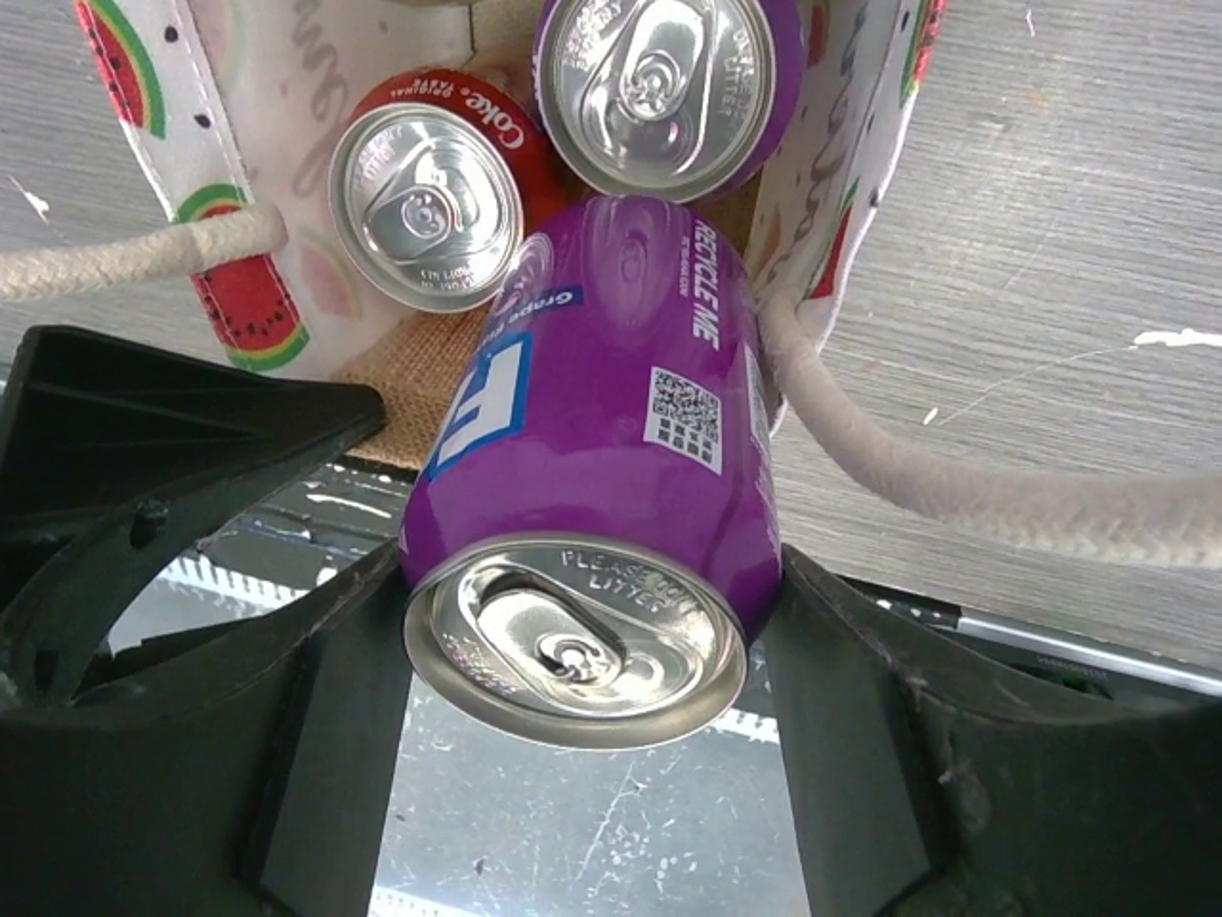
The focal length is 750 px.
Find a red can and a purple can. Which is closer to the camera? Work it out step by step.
Red can: at (447, 172), depth ≈ 18.6 cm
Purple can: at (592, 545), depth ≈ 10.1 cm
Comparison: 10.1 < 18.6
Closer: purple can
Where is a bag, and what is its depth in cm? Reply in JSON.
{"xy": [235, 94], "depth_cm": 19.6}
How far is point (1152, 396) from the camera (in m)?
0.29
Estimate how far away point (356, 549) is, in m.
0.44
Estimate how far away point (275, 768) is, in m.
0.09
